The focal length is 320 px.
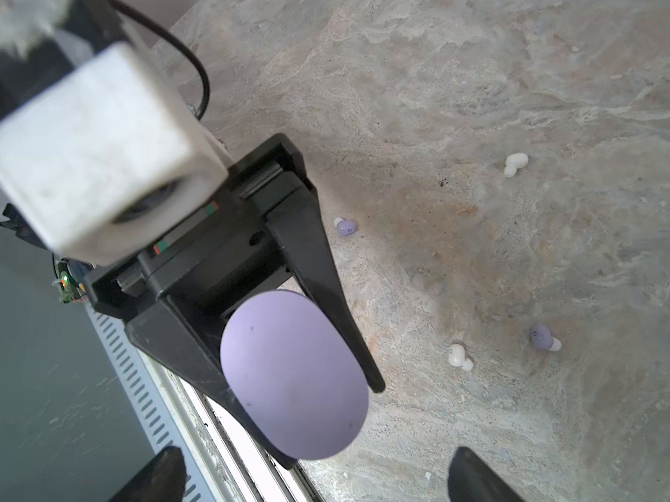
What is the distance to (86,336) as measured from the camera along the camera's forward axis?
416mm

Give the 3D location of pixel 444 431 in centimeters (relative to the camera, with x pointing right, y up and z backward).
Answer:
(11.0, -17.3, -32.3)

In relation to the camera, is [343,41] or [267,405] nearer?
[267,405]

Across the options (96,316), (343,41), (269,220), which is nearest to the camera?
(269,220)

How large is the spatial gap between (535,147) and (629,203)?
10.4cm

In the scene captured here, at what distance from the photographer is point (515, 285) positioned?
35.5 cm

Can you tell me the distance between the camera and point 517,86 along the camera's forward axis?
16.66 inches

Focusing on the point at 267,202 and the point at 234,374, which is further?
the point at 267,202

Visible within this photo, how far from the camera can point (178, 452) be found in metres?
0.086

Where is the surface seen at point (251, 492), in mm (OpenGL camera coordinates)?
(-93, -252, -330)

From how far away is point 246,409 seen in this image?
103 mm

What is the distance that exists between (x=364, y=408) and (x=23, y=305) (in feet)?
1.953

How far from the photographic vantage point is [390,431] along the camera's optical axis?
330 mm

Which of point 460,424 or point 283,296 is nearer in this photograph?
point 283,296

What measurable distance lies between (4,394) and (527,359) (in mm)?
680

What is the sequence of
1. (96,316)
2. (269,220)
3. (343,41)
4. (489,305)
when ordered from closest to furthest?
(269,220), (489,305), (96,316), (343,41)

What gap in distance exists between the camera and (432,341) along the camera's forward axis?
35.1cm

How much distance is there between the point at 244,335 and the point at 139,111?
7.1 cm

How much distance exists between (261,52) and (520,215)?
1.400ft

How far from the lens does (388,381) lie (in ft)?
1.134

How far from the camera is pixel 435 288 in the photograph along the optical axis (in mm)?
367

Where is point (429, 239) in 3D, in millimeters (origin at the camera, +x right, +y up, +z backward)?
(106, 9, -385)

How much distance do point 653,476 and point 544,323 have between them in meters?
0.142
